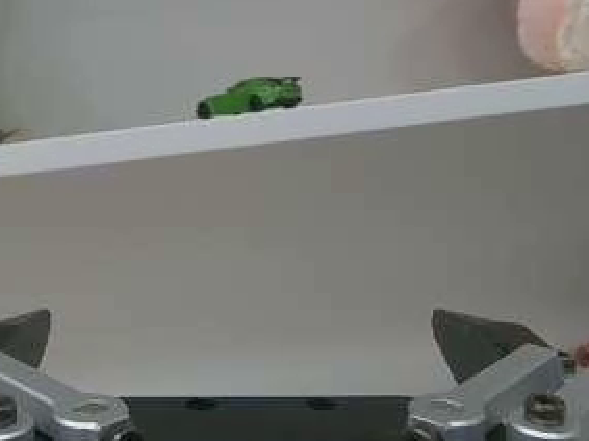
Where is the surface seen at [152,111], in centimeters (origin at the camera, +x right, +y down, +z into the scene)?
(-12.2, -9.4, 69.1)

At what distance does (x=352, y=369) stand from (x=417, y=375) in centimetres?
5.6

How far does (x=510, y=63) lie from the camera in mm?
713

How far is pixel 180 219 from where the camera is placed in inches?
27.72

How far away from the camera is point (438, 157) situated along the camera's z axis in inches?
28.41

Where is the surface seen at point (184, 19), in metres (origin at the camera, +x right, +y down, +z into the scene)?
(-0.094, -0.172, 0.684)

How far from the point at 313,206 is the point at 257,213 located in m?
0.05

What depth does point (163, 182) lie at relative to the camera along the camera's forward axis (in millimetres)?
699

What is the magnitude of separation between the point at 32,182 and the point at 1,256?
71 millimetres

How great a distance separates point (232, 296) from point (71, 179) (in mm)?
171

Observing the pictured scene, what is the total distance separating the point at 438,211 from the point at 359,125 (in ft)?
0.91

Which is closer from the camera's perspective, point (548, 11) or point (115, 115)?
point (548, 11)

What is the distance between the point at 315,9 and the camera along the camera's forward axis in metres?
0.69

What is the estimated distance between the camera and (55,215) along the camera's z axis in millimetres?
692

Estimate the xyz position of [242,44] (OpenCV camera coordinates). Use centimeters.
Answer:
(-4.5, -15.1, 69.1)

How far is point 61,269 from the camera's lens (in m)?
0.70

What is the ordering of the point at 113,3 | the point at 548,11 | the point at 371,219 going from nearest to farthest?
the point at 548,11 → the point at 113,3 → the point at 371,219

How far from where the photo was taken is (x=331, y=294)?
2.382 feet

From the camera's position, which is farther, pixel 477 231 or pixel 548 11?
pixel 477 231

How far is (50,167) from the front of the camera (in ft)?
1.48

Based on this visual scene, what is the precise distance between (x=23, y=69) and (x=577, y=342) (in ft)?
1.75

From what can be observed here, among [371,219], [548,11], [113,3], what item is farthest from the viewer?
[371,219]
